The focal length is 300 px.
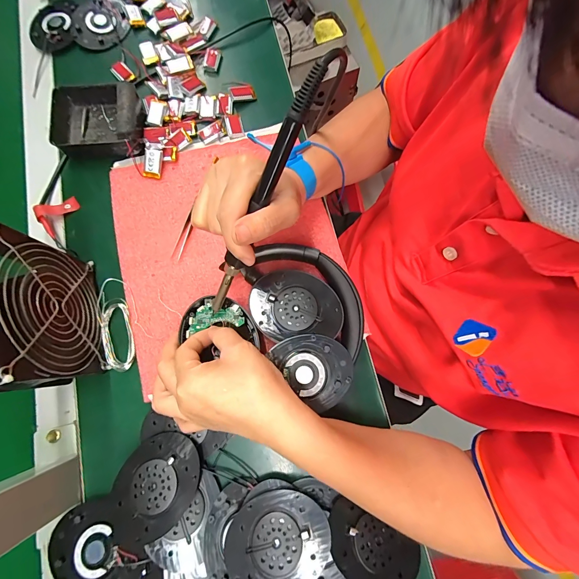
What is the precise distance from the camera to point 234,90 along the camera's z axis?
37.2 centimetres

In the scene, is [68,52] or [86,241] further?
[68,52]

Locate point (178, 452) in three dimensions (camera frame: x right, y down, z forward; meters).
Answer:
(-0.102, 0.150, 0.275)

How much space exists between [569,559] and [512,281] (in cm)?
18.3

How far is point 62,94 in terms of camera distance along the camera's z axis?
359mm

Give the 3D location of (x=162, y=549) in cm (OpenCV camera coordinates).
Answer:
(-10.8, 22.1, 25.4)

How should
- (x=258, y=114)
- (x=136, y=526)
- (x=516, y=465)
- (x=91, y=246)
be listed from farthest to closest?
(x=258, y=114), (x=91, y=246), (x=136, y=526), (x=516, y=465)

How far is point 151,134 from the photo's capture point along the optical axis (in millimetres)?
367

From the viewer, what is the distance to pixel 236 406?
0.693 feet

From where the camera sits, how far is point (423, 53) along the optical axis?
0.289 meters

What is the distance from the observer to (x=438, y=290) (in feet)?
0.874

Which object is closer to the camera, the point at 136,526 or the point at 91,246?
the point at 136,526

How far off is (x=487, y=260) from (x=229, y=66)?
401 millimetres

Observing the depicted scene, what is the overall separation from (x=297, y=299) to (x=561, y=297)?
18.9 cm

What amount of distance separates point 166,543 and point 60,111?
0.466 metres

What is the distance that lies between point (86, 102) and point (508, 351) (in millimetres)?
513

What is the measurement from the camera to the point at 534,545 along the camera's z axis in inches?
8.04

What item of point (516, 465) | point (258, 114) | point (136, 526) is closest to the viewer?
point (516, 465)

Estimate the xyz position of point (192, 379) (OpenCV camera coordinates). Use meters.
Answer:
(-0.071, 0.066, 0.217)

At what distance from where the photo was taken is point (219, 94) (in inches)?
14.80

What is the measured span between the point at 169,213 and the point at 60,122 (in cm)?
17.7

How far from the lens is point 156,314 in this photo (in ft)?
1.021

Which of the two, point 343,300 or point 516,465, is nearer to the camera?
point 516,465
